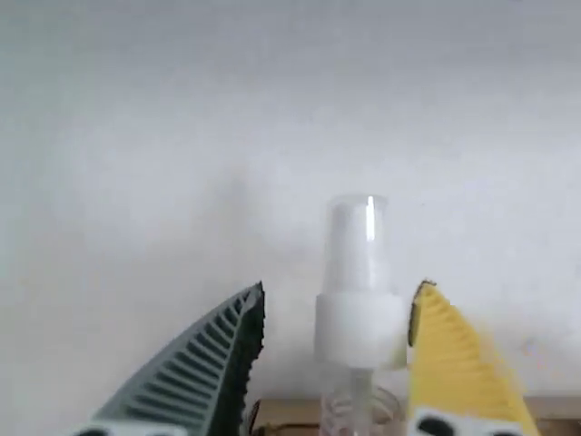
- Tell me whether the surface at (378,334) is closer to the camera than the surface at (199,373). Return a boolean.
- false
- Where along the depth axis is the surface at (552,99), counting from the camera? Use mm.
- ~198 millimetres
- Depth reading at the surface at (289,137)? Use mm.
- ~190 millimetres
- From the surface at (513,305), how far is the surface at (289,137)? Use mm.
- ~124 millimetres
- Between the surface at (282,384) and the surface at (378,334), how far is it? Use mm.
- ~64 millimetres
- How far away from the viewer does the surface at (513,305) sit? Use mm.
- ~180 millimetres
